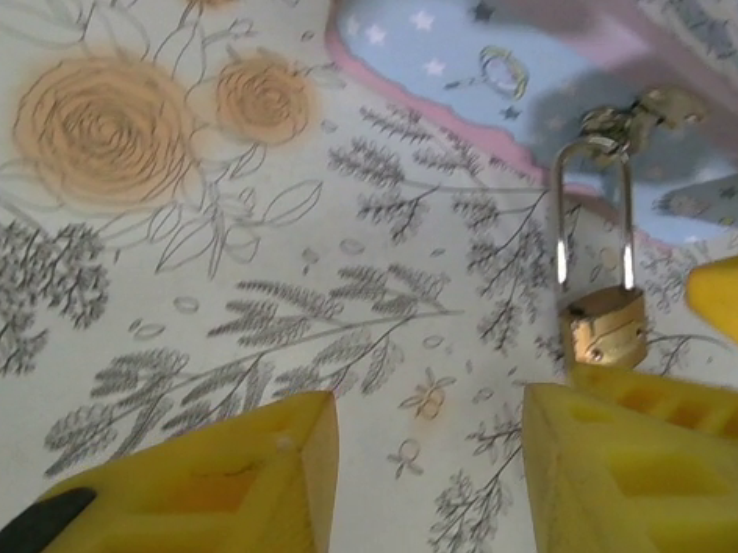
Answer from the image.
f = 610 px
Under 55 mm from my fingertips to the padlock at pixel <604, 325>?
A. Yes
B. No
B
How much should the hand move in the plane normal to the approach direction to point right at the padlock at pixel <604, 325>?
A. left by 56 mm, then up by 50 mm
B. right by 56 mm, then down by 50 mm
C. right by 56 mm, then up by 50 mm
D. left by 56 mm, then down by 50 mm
B
